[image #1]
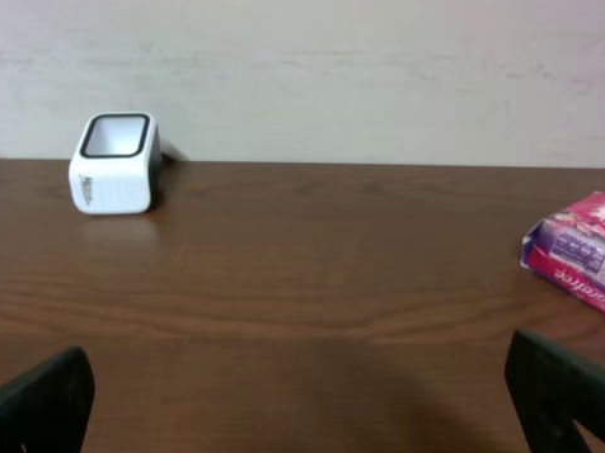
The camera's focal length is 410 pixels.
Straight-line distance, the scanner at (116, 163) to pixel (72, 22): 22 centimetres.
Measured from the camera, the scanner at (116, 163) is 44 centimetres away.
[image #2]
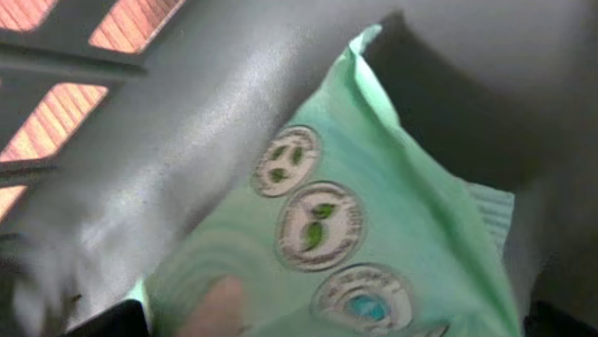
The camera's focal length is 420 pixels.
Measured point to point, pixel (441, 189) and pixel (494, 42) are 4 centimetres apart.
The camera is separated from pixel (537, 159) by 9 centimetres.
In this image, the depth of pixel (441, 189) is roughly 8 centimetres.
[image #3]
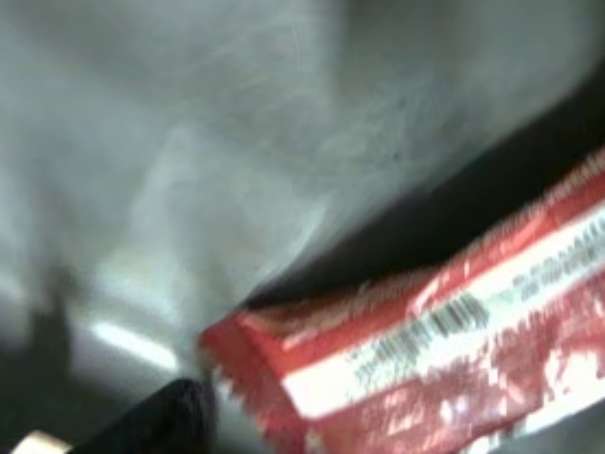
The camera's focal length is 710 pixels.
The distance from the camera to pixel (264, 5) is 12 centimetres.
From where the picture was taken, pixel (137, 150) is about 14 centimetres away.
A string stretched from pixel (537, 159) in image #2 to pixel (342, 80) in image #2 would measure 5 centimetres.
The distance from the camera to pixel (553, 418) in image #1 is 8 centimetres.
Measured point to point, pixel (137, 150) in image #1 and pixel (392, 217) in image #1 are 30 centimetres apart.
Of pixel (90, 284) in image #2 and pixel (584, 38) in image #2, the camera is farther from pixel (90, 284) in image #2.
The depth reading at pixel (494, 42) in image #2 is 9 centimetres.
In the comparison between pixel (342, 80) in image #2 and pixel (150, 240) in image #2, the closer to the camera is pixel (342, 80) in image #2.
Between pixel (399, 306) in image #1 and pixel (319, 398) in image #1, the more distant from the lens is pixel (399, 306) in image #1.
